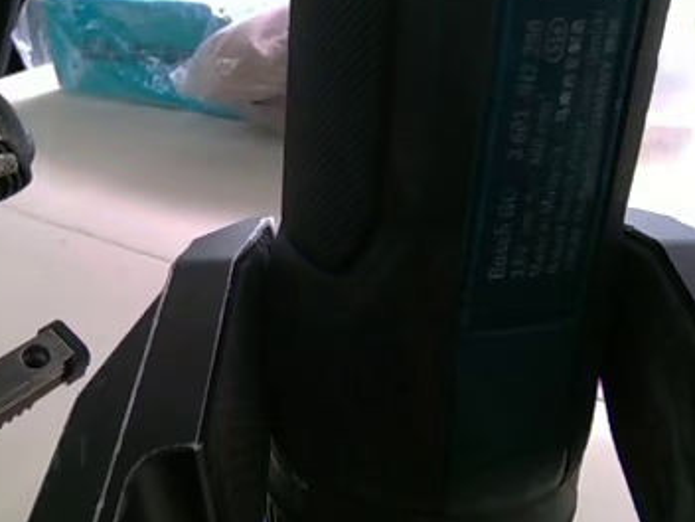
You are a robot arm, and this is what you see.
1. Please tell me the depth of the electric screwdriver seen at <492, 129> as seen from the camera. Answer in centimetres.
6.2 centimetres
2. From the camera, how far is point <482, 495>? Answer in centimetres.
7.9 centimetres
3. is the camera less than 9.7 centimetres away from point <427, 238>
Yes
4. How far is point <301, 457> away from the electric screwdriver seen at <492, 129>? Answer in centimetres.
4.1 centimetres
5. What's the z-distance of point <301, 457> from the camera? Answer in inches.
3.3 inches
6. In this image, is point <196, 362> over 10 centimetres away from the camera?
No
